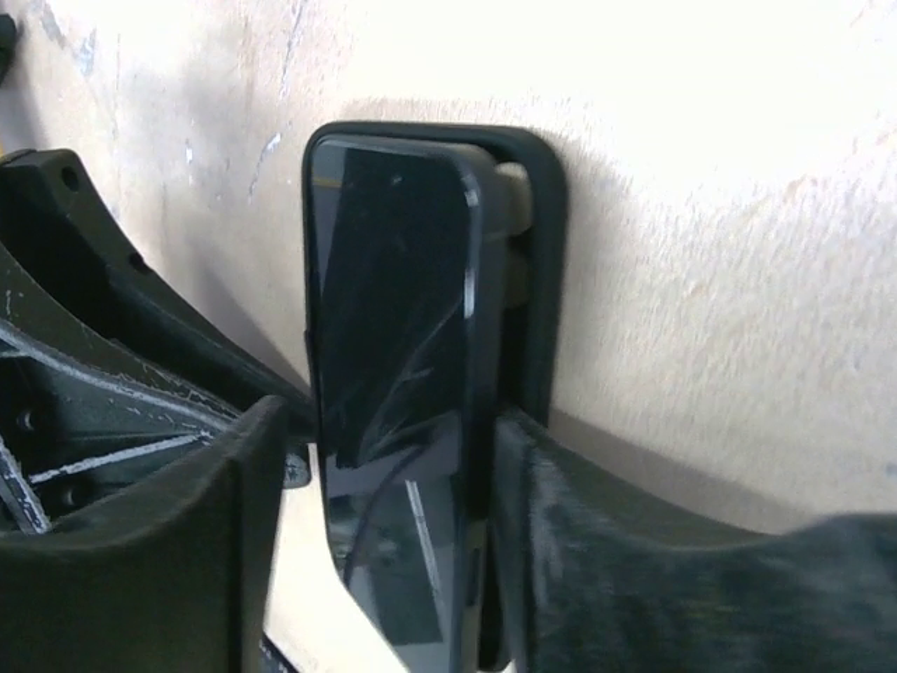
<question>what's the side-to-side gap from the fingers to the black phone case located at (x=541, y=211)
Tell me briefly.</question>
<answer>For the black phone case located at (x=541, y=211): 0.032 m to the right.</answer>
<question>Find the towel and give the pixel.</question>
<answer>I can't spot any towel.</answer>
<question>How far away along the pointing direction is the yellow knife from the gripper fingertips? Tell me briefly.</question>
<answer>This image doesn't seem to have a yellow knife in it.</answer>
